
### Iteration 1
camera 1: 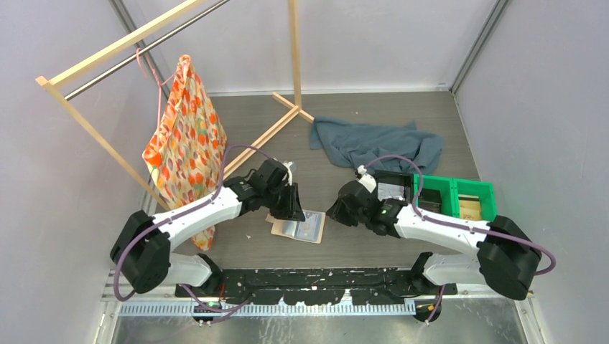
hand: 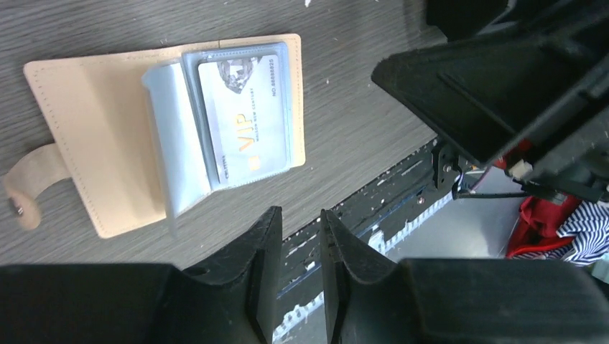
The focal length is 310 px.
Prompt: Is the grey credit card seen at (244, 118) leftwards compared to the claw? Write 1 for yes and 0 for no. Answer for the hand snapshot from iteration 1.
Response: 1


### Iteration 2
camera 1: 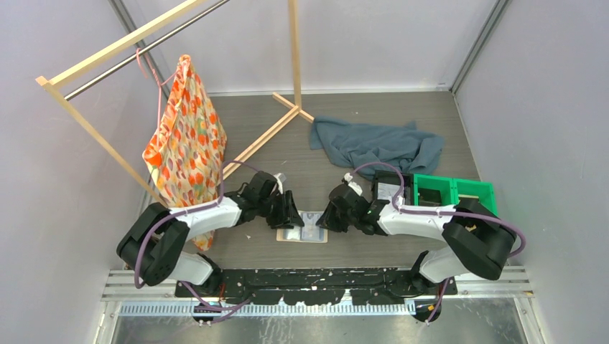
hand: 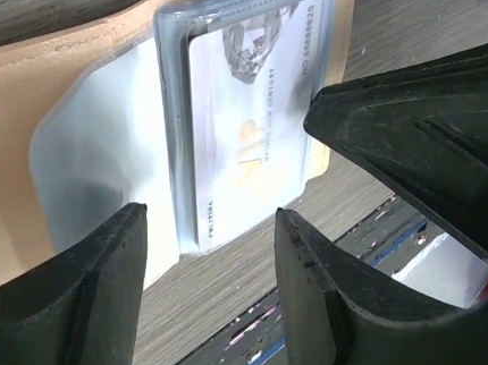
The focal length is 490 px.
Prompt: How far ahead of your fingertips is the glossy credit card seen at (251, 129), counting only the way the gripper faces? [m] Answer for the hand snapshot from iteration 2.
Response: 0.033 m

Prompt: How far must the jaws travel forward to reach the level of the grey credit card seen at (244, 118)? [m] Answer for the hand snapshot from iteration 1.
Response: 0.084 m

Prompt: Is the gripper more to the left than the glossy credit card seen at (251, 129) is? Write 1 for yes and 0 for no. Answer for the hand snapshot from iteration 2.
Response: 1

